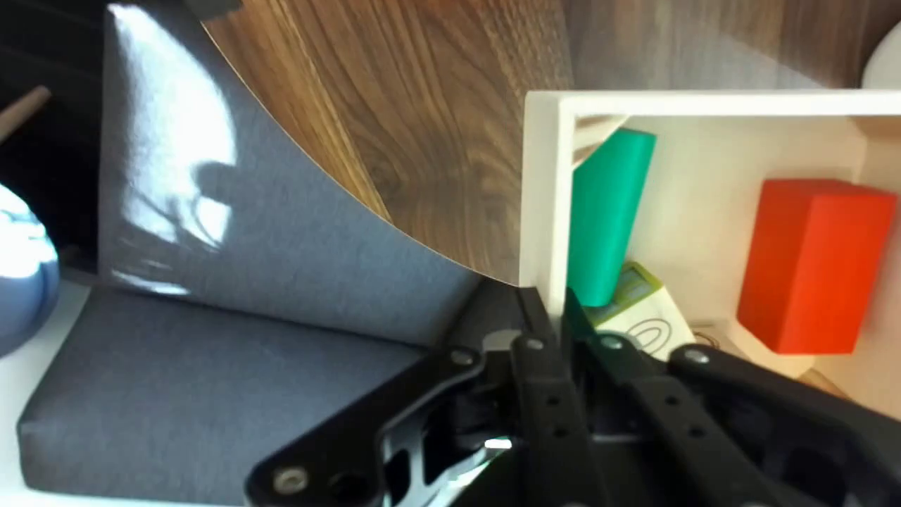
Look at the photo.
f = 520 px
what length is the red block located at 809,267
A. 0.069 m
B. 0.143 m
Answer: A. 0.069 m
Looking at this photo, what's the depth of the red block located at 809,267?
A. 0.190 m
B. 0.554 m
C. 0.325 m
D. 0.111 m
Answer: A. 0.190 m
